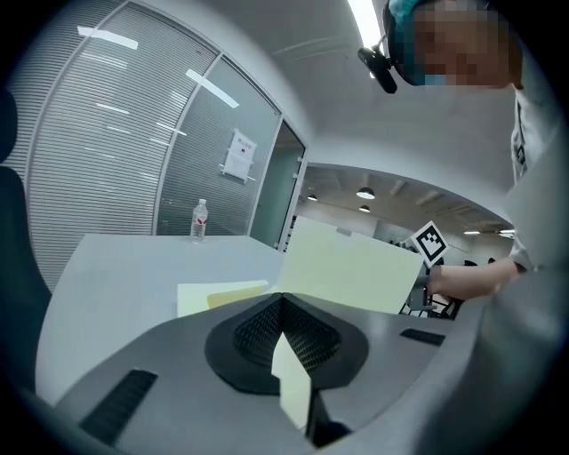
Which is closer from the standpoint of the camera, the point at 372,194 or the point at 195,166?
the point at 195,166

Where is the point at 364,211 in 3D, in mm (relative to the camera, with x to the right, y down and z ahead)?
(3117, -592, 4700)

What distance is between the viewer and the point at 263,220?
2.444m

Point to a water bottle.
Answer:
[200, 221]

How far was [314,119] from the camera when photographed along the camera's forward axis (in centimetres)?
222.4

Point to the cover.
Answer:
(351, 267)

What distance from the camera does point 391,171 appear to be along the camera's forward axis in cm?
173.7

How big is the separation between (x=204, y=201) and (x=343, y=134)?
2723mm

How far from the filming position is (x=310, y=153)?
2438 mm

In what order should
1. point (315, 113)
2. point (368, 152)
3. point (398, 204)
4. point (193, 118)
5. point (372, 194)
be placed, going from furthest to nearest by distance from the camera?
1. point (398, 204)
2. point (372, 194)
3. point (315, 113)
4. point (368, 152)
5. point (193, 118)

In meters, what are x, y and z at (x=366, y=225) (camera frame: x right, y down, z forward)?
(3.184, -0.078, 4.694)

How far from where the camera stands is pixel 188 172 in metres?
0.949

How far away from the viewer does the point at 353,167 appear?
206.1 centimetres

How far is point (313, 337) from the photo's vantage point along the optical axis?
6.3 centimetres

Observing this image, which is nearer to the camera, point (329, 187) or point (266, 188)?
point (266, 188)

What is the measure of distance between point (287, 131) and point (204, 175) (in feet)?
5.009

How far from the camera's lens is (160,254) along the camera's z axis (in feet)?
1.313

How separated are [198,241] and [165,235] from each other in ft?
2.097

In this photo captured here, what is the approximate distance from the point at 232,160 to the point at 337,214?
184.33 inches
